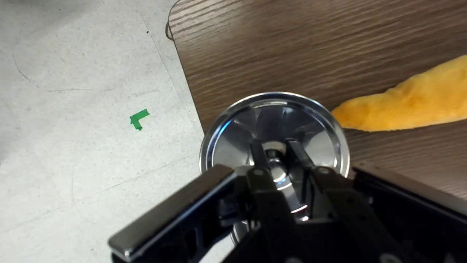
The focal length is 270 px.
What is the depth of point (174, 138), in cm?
95.3
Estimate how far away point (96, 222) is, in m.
1.046
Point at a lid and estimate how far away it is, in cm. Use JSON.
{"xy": [271, 117], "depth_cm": 18.0}
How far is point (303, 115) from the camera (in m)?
0.176
